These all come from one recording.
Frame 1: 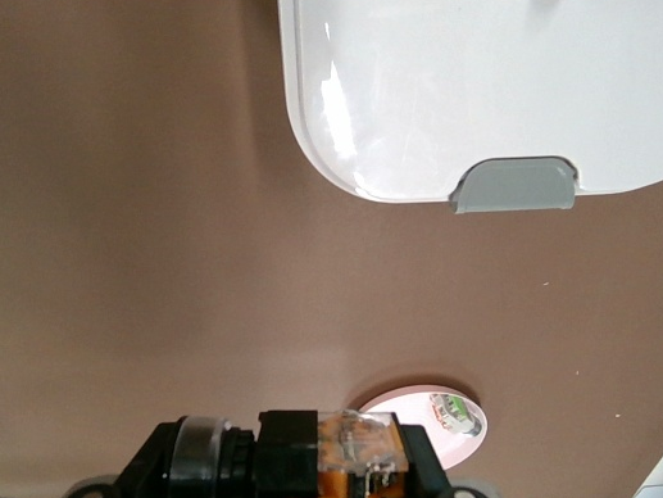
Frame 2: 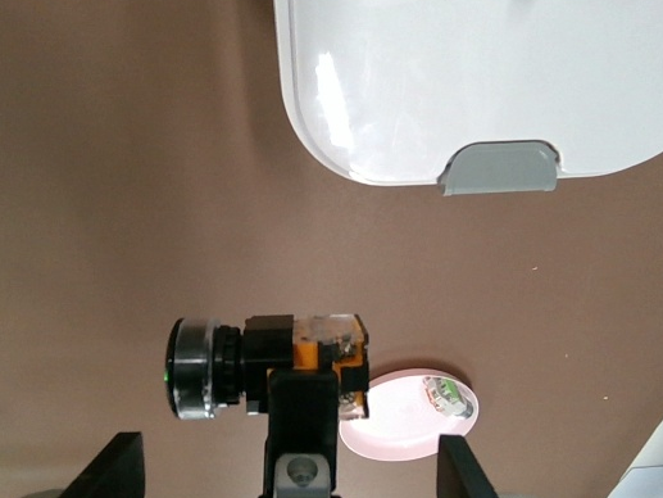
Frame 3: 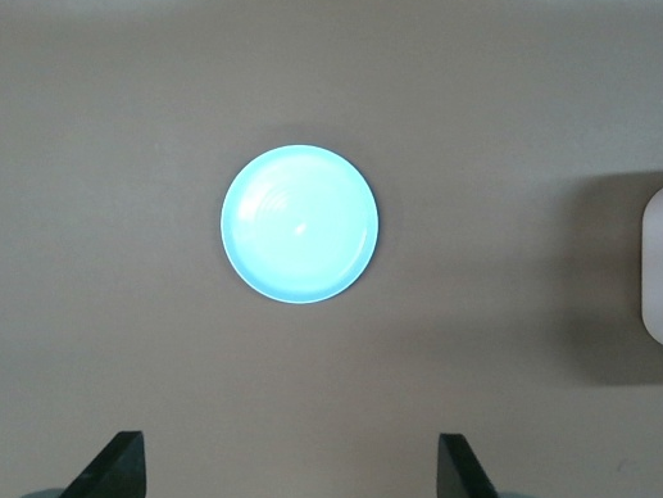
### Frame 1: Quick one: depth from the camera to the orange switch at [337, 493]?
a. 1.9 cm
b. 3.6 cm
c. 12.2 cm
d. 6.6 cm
c

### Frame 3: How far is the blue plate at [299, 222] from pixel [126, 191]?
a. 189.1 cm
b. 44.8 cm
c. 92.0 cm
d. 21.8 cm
d

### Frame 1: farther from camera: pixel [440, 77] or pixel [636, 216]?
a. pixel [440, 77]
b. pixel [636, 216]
b

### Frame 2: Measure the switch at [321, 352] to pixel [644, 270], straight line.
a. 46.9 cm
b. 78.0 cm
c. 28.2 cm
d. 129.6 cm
a

